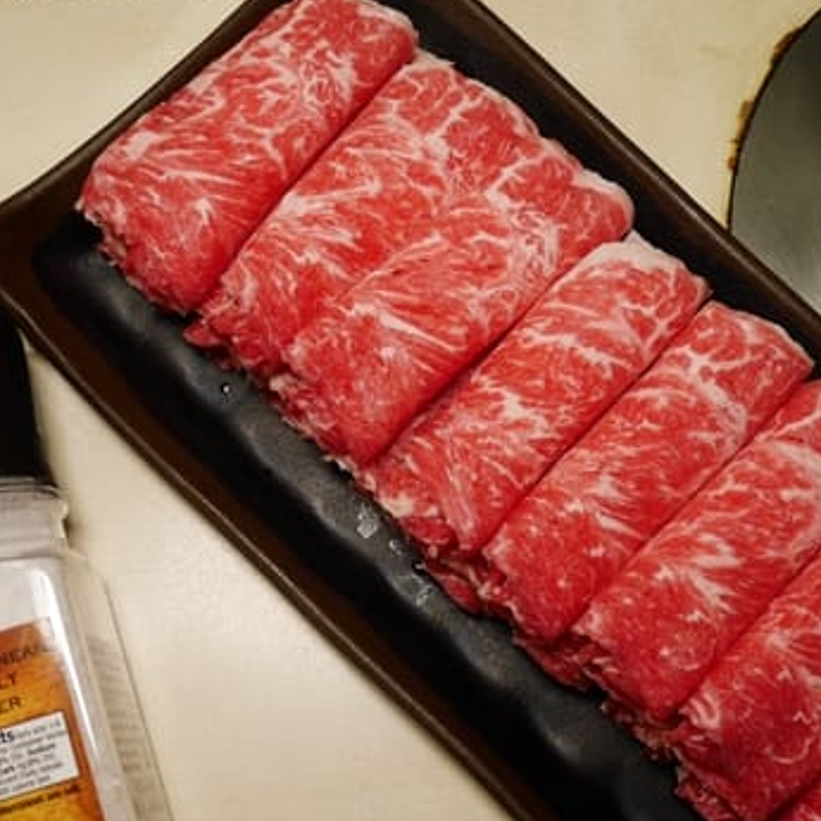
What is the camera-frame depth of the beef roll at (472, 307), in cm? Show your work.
Edges: (300, 430), (588, 172)
Actual span across the line of sight ≈ 11.1 cm
Span in pixels = √((588 − 300)² + (430 − 172)²) = 387 px
Focal length ≈ 1100 px
Depth = focal length × actual span ÷ span in pixels = 1100 × 11.1 ÷ 387 = 31.6 cm
